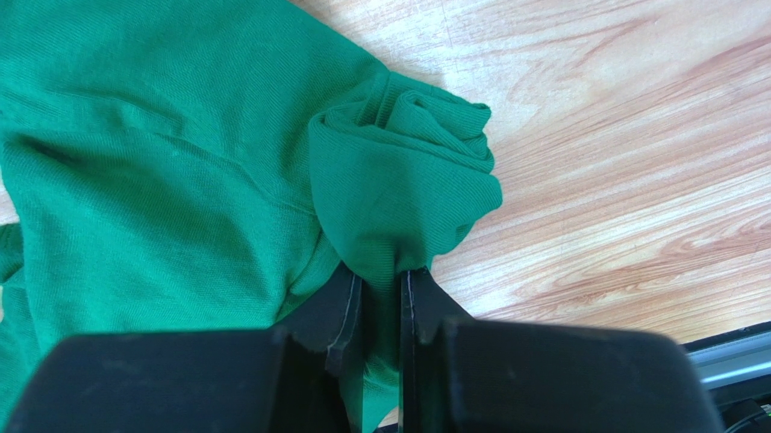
<question>What distance is the green cloth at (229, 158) from the camera at?</question>
<answer>144 millimeters.</answer>
<question>Sideways, where's the green cloth compared to the fingertips?</question>
<answer>56 millimeters to the left.</answer>
